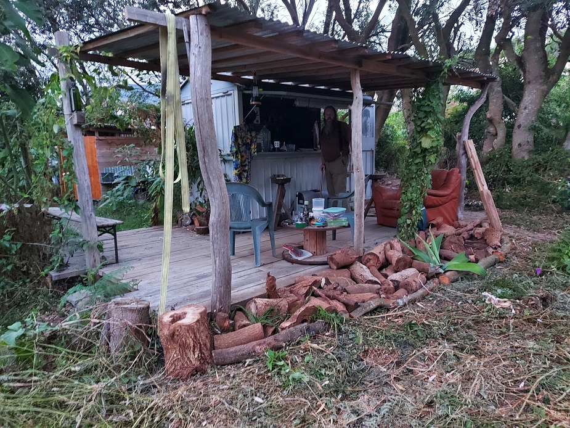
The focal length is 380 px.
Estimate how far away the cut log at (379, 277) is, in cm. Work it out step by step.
Edges: (369, 266), (392, 287)
Physical size ≈ 32.5 cm
Apparent size = √((392 - 369)² + (287 - 266)²) = 31 px
Depth = focal length · physical size / apparent size = 380 · 32.5 / 31 = 398.4 cm
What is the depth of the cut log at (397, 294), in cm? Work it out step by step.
Edges: (390, 299), (406, 290)
Physical size ≈ 17.6 cm
Apparent size = √((406 - 390)² + (299 - 290)²) = 18 px
Depth = focal length · physical size / apparent size = 380 · 17.6 / 18 = 371.6 cm
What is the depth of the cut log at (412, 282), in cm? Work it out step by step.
Edges: (399, 287), (423, 274)
Physical size ≈ 27.1 cm
Apparent size = √((423 - 399)² + (287 - 274)²) = 27 px
Depth = focal length · physical size / apparent size = 380 · 27.1 / 27 = 381.4 cm
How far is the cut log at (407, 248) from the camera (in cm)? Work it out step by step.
Edges: (399, 240), (412, 255)
Physical size ≈ 23.6 cm
Apparent size = √((412 - 399)² + (255 - 240)²) = 20 px
Depth = focal length · physical size / apparent size = 380 · 23.6 / 20 = 448.4 cm
